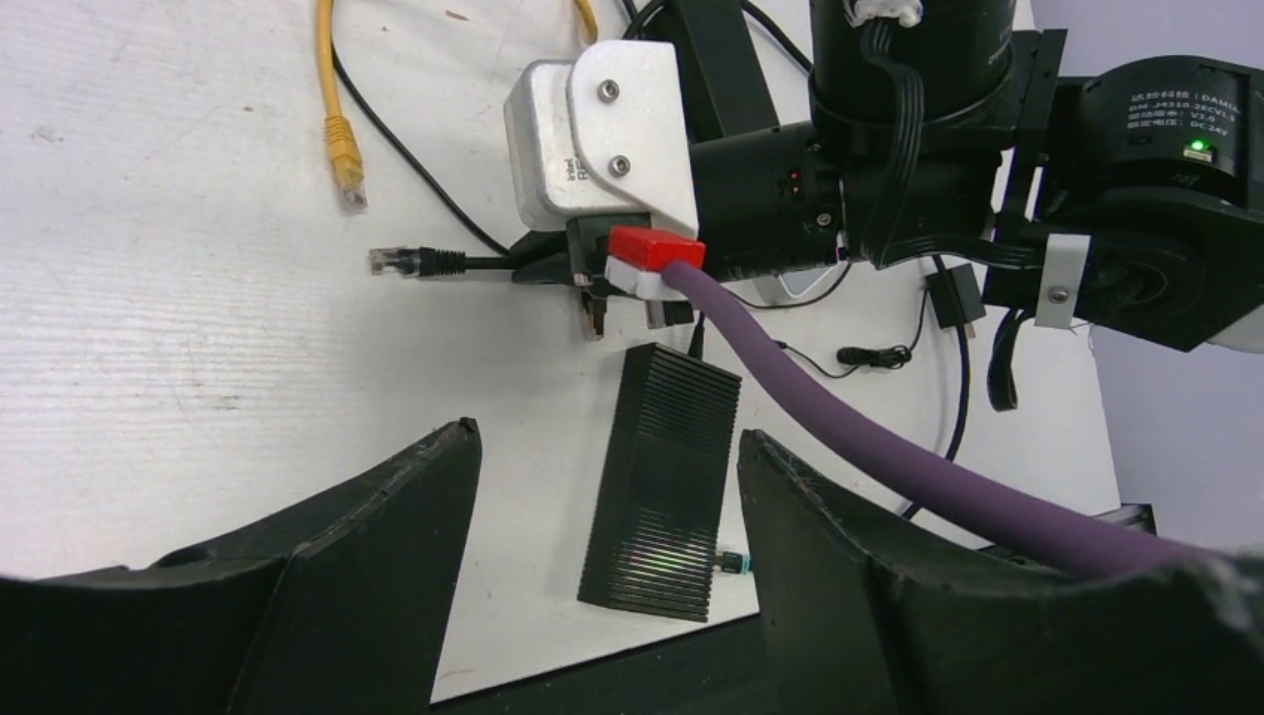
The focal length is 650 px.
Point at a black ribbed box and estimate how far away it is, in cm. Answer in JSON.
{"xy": [656, 522], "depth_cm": 33.4}
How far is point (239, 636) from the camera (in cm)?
6.1
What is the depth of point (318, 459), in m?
0.28
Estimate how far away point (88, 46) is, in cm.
25.7
